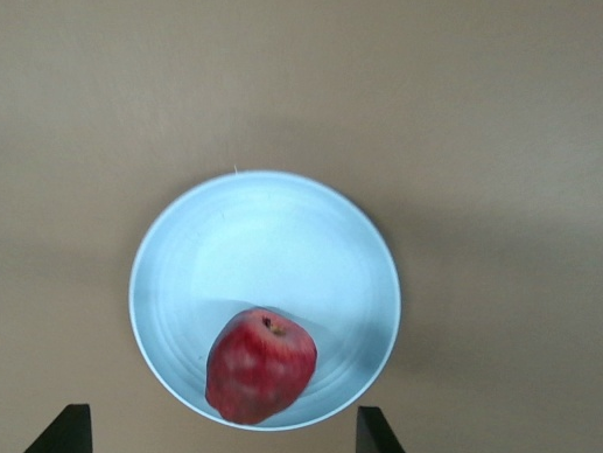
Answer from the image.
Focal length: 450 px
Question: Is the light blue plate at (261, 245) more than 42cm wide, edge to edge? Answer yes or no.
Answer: No.

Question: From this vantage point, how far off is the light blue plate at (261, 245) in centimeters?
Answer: 34.3

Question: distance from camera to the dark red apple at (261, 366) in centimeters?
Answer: 31.0

